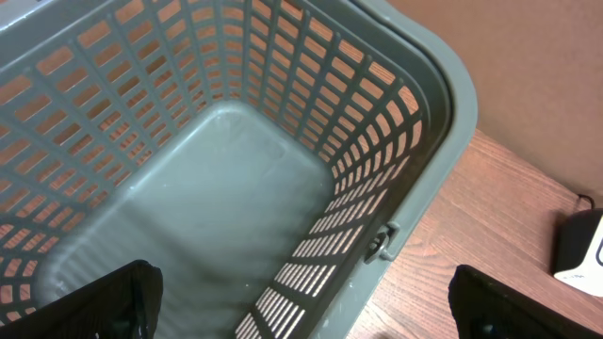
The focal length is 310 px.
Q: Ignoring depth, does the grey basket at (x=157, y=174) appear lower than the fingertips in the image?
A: no
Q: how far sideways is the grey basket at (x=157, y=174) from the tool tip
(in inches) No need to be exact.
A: left 8
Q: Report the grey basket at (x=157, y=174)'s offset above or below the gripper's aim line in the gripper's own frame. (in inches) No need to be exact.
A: down 5
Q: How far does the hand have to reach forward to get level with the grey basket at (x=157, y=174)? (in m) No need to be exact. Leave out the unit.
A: 0.31
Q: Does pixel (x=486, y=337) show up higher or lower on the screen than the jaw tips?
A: lower
